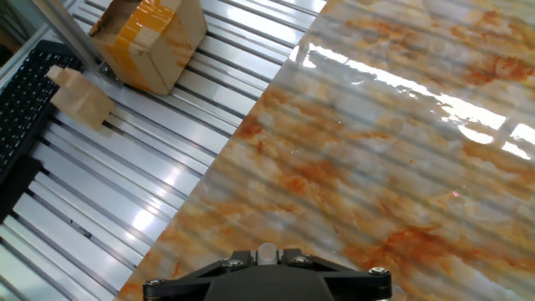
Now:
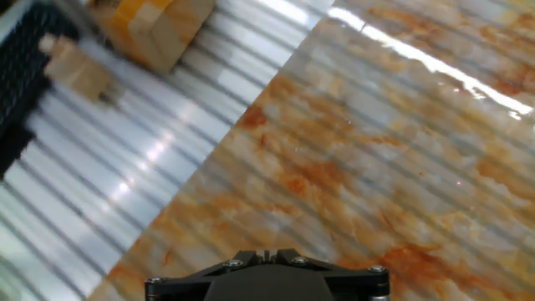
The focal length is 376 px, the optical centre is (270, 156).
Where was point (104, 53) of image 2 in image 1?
[105, 81]
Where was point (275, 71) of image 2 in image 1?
[266, 83]
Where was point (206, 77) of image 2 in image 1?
[203, 96]
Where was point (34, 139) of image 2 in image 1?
[42, 170]
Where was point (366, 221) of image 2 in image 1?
[366, 210]
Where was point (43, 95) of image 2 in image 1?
[49, 127]
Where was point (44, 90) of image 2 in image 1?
[50, 122]
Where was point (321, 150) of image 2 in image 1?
[315, 150]
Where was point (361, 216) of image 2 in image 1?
[360, 207]
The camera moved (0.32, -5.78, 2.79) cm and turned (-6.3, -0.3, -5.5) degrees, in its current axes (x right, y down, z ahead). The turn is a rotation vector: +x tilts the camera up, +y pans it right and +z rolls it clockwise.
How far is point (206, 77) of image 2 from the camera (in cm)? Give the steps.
Same point in image 1: (203, 96)
Lens distortion: small
Corrected for the turn = (203, 96) rotated by (6.3, 0.3, 5.5) degrees = (212, 47)
Disparity in y = 47 − 77 = -30 px
Pixels from centre = 47 − 156 = -109 px
Depth = (focal length × move down − pixels from centre × move ahead) ÷ disparity = (376 × (-5.78) − (-109) × 2.79) ÷ (-30) = (-2173.28 − (-304.11)) ÷ (-30) = -1869.17 ÷ (-30) = 62.3 cm
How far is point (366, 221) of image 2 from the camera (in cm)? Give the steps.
Same point in image 1: (366, 210)
Lens distortion: small
Corrected for the turn = (366, 210) rotated by (6.3, 0.3, 5.5) degrees = (363, 177)
Disparity in y = 177 − 221 = -44 px
Pixels from centre = 177 − 156 = 21 px
Depth = (focal length × move down − pixels from centre × move ahead) ÷ disparity = (376 × (-5.78) − 21 × 2.79) ÷ (-44) = (-2173.28 − 58.59) ÷ (-44) = -2231.87 ÷ (-44) = 50.7 cm
